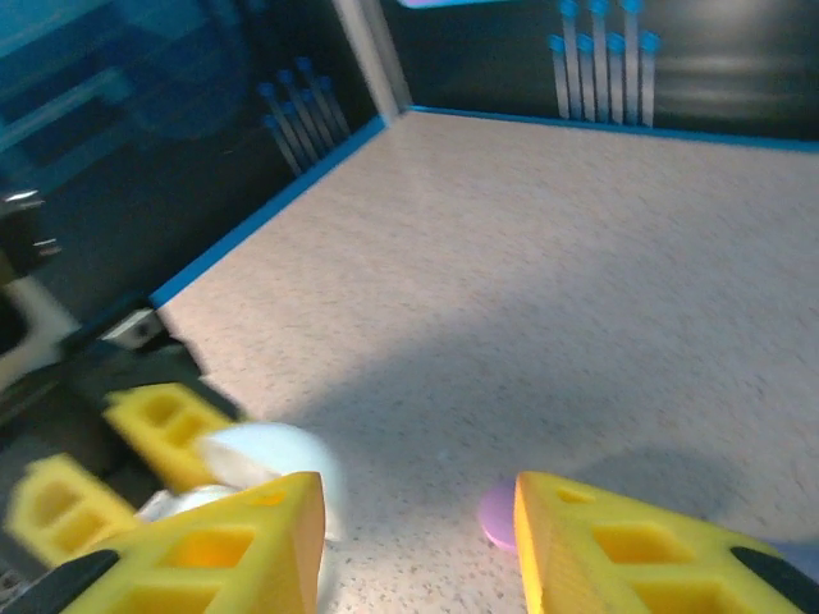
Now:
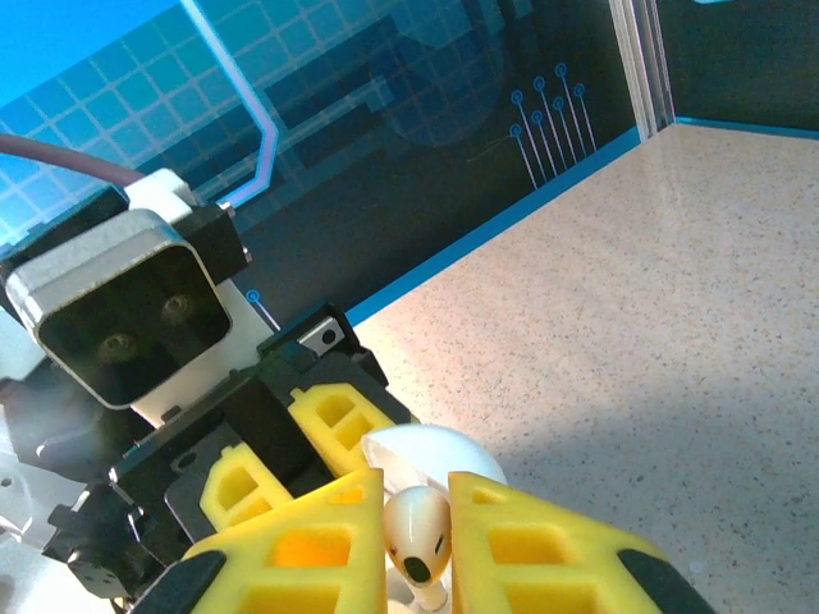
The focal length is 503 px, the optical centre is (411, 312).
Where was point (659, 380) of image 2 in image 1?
[408, 323]
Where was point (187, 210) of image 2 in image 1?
out of view
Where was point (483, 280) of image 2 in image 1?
[256, 265]
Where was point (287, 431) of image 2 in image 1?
moved
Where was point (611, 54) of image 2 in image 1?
[347, 49]
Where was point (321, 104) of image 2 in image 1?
[44, 96]
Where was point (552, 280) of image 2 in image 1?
[318, 256]
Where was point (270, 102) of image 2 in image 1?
out of view
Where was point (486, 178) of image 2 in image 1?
[249, 168]
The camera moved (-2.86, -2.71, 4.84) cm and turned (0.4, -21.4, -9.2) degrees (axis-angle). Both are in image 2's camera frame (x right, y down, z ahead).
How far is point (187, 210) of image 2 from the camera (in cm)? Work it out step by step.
In image 1: out of view, so can't triangulate
Estimated depth ≈ 15.1 cm
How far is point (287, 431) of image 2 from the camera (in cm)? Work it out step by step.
In image 1: it moved, so can't triangulate
Estimated depth ≈ 18.0 cm
